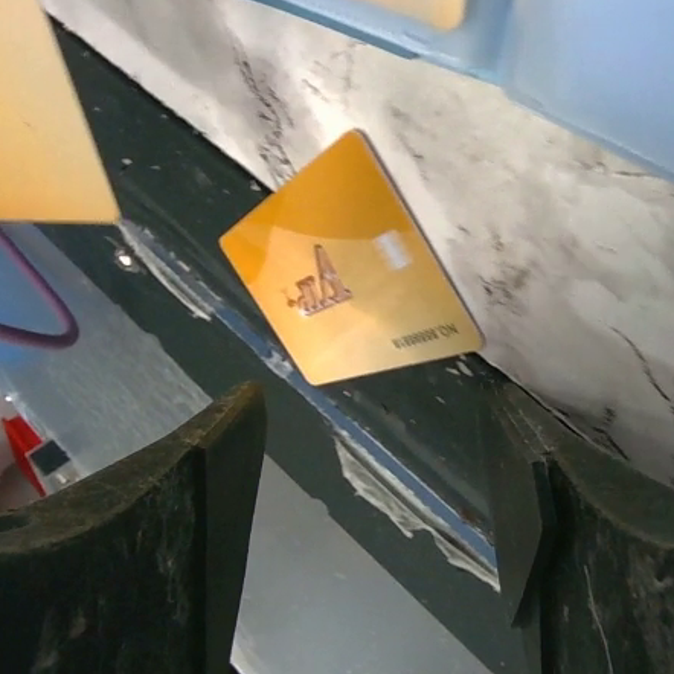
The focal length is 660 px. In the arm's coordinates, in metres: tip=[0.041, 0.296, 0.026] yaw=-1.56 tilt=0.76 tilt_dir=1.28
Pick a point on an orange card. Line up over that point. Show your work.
Orange card: pixel (353, 284)
Where the gripper would land: (424, 356)
Offset right in the picture: about -0.023 m
Offset up in the picture: about 0.010 m
Picture right, in the arm's axes = (cos(yaw), sin(yaw)) = (cos(-1.56), sin(-1.56)) = (0.011, -1.000)
Picture up, in the arm's axes = (-sin(yaw), cos(yaw)) = (1.000, 0.011)
Move = offset right * picture right + offset up * picture up = -0.023 * (0.011, -1.000) + 0.010 * (1.000, 0.011) = (0.010, 0.023) m
New position = tip + move = (0.041, 0.296) + (0.010, 0.023) = (0.051, 0.319) m
Distance to move = sqrt(0.010^2 + 0.023^2) = 0.025 m
Lined up to begin with (within 0.02 m)? 0.025 >= 0.02, so no
